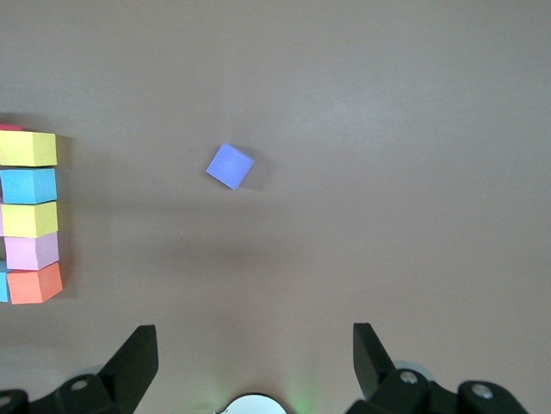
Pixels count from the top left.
What's the camera depth reading for pixel x=70, y=174, in cm?
Answer: 64.8 centimeters
Tell me the distance from the camera to pixel x=507, y=341. In cm, please.
Answer: 68.2 centimeters
Pixel x=398, y=194 — depth, in cm?
Answer: 63.7 centimeters
For the log: distance between pixel x=70, y=174 and pixel x=120, y=113, in cm?
Answer: 15.9 centimeters
Depth reading at pixel x=458, y=46, in cm?
Answer: 58.9 centimeters
100 centimeters: is pixel x=351, y=125 farther than that from the camera?
Answer: no
distance pixel x=351, y=125 and pixel x=398, y=194
In cm, please.
Answer: 15.9 centimeters
